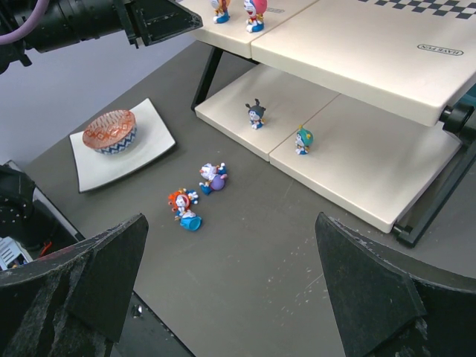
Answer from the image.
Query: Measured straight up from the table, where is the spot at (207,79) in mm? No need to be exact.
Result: Its height is 61 mm.
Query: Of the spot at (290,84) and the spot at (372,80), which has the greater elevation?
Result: It's the spot at (372,80).
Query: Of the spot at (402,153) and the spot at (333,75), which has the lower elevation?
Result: It's the spot at (402,153).
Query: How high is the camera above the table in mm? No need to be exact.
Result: The camera is at 409 mm.
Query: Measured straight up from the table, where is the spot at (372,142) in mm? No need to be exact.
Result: Its height is 26 mm.
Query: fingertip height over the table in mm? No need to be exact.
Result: I'd estimate 283 mm.
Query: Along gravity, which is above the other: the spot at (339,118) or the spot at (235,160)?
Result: It's the spot at (339,118).
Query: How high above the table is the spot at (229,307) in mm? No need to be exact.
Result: Its height is 0 mm.
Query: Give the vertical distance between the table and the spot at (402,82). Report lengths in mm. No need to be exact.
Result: It's 230 mm up.
